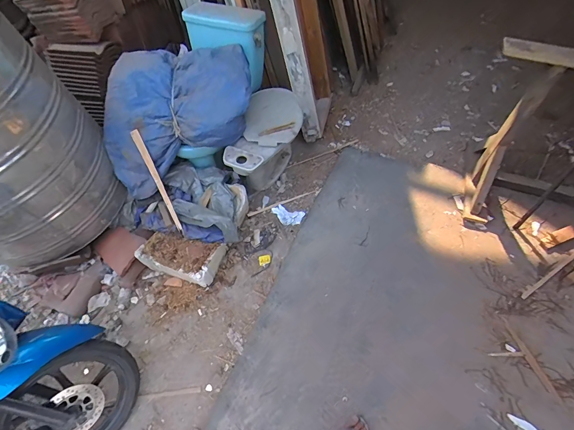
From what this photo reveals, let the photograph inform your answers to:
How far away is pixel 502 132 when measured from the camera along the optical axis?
4.797 feet

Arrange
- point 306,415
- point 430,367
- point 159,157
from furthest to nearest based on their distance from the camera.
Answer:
point 159,157
point 430,367
point 306,415

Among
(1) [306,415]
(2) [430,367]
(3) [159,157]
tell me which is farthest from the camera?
(3) [159,157]

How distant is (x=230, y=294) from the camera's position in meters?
1.545

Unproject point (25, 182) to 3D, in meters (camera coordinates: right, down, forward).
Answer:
(-1.100, -0.137, 1.292)

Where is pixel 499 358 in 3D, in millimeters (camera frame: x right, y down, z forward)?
(907, 613, 1315)

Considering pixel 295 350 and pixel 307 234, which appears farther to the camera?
pixel 307 234

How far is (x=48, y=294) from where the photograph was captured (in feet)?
5.122

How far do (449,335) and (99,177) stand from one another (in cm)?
183.5

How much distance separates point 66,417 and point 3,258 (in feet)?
2.814

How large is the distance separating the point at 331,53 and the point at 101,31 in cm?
155.1

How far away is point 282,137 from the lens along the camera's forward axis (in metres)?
1.564

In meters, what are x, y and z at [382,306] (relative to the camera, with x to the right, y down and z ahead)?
(0.448, 0.430, 1.449)

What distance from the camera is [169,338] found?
4.723ft

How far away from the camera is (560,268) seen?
5.054ft

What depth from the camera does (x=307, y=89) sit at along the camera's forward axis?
1732mm

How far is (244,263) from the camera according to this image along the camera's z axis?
5.343ft

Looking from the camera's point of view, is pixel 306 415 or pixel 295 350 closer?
pixel 306 415

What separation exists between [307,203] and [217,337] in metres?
0.864

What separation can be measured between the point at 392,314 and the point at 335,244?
433 millimetres

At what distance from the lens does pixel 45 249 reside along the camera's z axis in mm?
1457

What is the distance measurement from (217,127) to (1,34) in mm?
826
